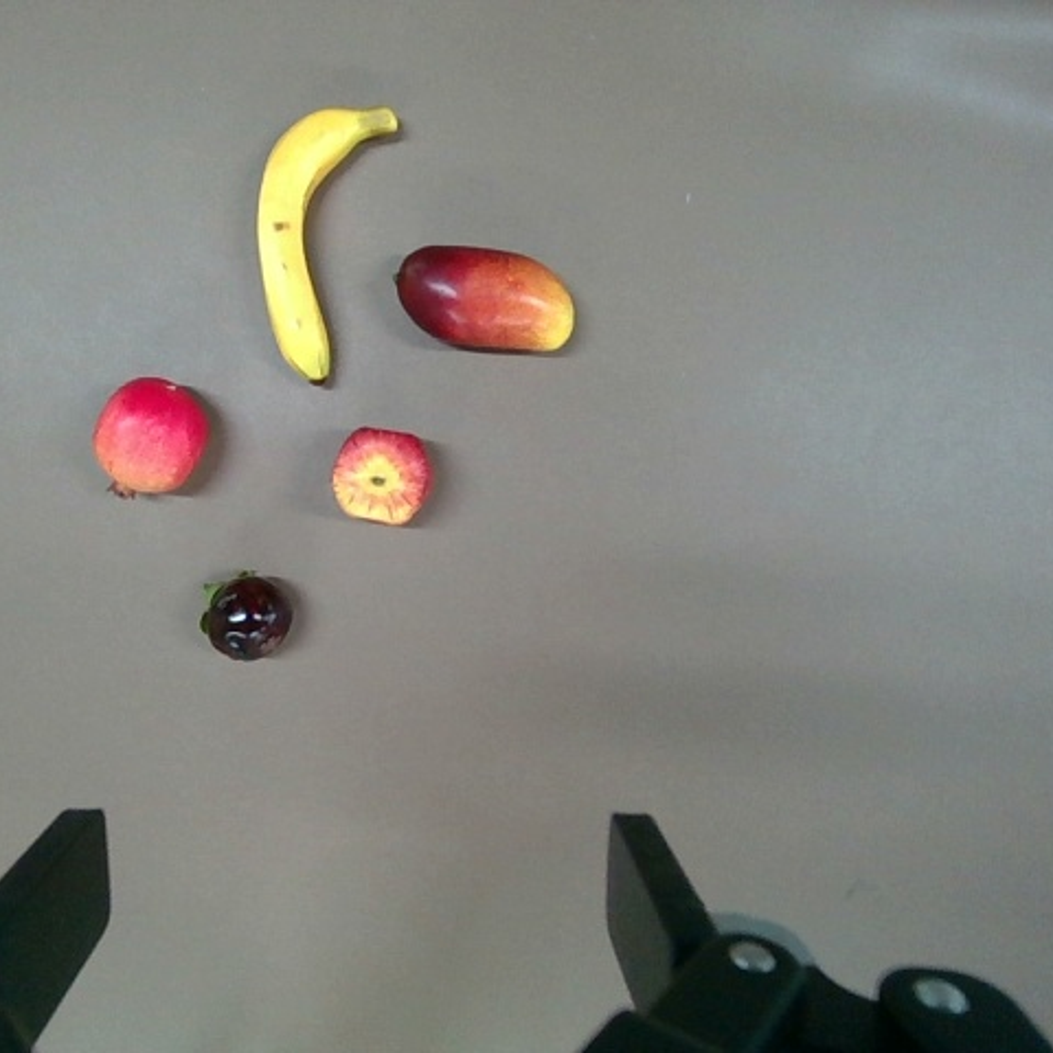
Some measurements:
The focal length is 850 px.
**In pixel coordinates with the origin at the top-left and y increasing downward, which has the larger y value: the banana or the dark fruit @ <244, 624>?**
the dark fruit

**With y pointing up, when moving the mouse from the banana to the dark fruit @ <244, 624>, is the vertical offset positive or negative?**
negative

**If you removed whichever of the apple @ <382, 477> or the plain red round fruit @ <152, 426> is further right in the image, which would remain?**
the plain red round fruit

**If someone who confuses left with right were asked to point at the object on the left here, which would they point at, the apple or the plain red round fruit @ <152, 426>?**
the apple

